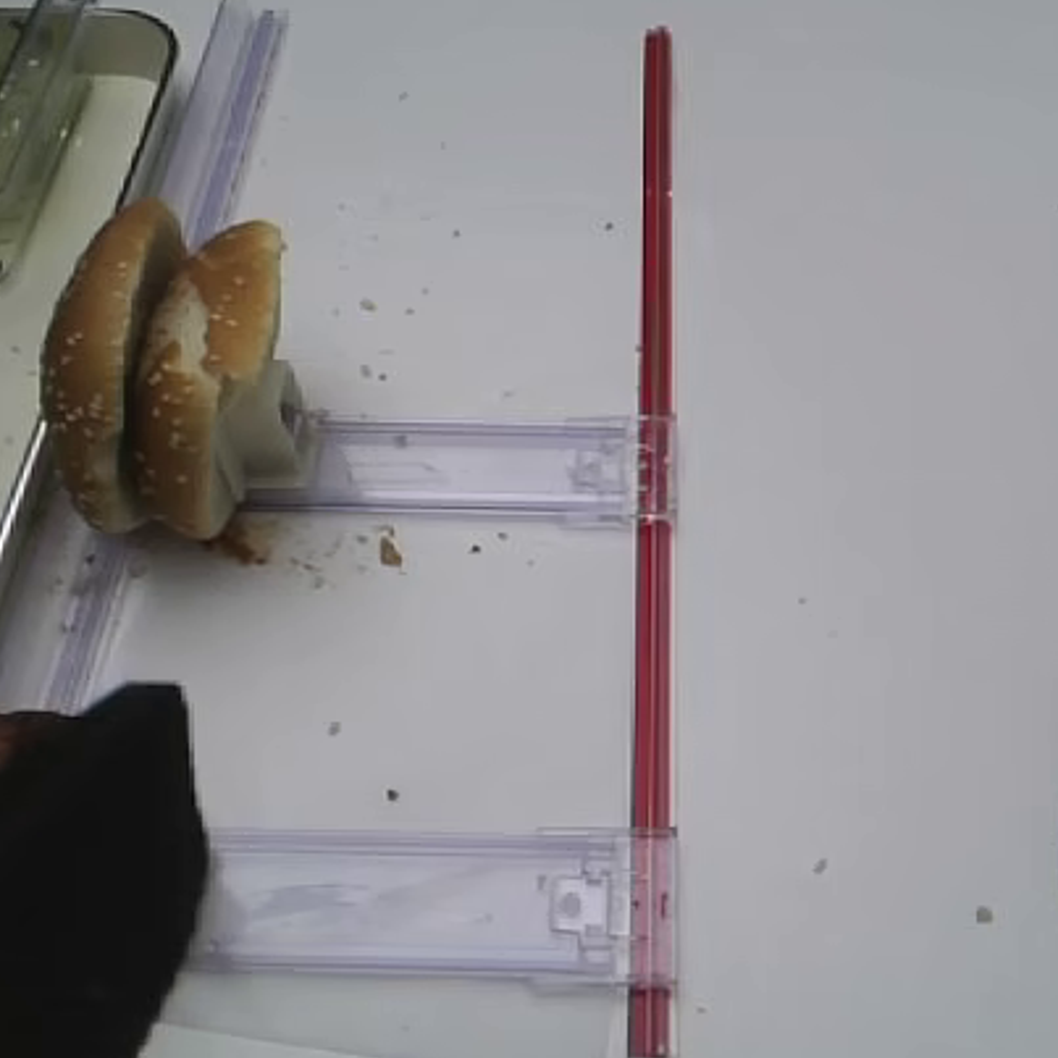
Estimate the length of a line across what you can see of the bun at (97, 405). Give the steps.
Real span ≈ 8.4 cm
Opposite edges: (81, 514), (129, 205)
Apparent span = √((129 − 81)² + (514 − 205)²) = 313 px
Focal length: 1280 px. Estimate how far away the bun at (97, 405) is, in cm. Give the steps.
Distance = focal length × real span ÷ apparent span = 1280 × 8.4 ÷ 313 = 34.4 cm
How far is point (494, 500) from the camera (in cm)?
40.3
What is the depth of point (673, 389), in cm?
43.0
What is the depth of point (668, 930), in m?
0.326
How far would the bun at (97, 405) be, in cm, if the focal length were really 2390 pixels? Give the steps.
Distance = focal length × real span ÷ apparent span = 2390 × 8.4 ÷ 313 = 64.1 cm
